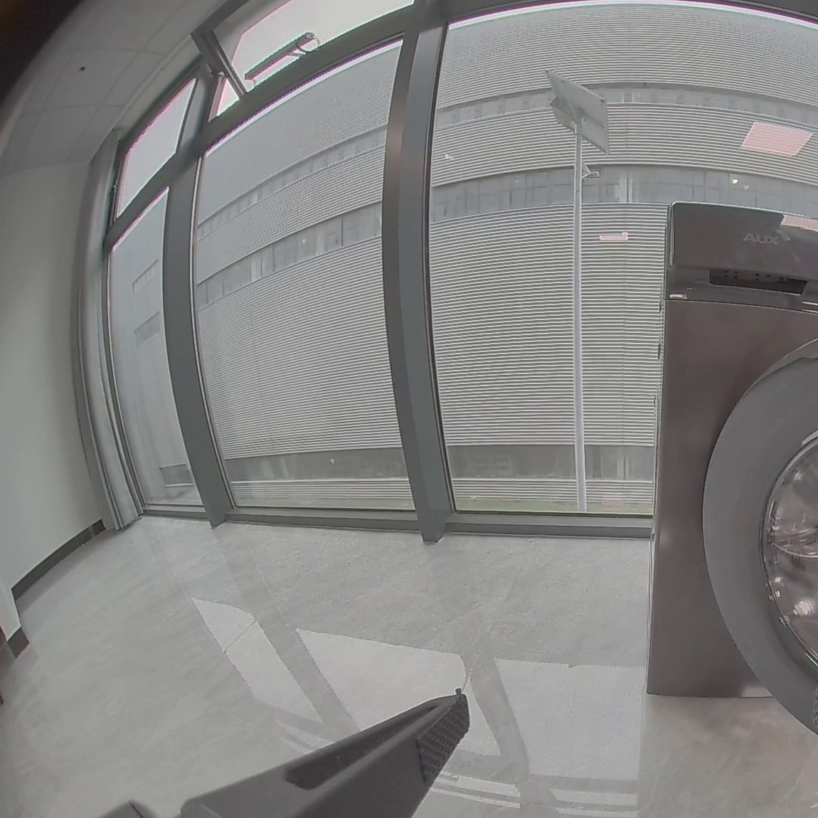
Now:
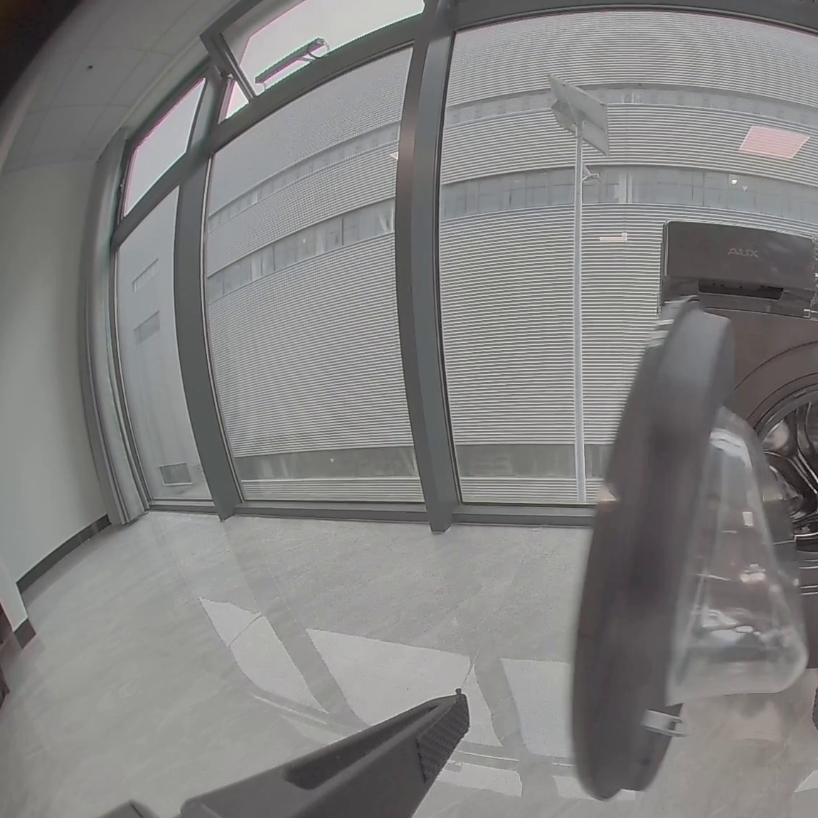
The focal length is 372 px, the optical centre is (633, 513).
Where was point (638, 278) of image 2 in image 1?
[640, 278]
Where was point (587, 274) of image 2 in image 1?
[588, 273]
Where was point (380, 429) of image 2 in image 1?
[379, 428]
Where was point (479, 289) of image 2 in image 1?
[480, 290]
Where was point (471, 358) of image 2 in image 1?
[470, 359]
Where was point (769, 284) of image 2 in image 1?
[791, 275]
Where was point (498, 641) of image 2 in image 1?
[492, 661]
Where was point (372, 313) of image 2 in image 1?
[363, 312]
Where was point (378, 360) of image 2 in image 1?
[369, 362]
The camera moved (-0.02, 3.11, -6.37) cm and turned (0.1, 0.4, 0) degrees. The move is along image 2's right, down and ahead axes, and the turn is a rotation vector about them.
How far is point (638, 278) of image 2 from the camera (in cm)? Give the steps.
Same point in image 1: (640, 278)
Lens distortion: too large to triangulate
Estimated depth ≈ 109.3 cm
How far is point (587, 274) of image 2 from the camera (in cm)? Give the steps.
Same point in image 1: (588, 273)
Lens distortion: too large to triangulate
Estimated depth ≈ 109.2 cm
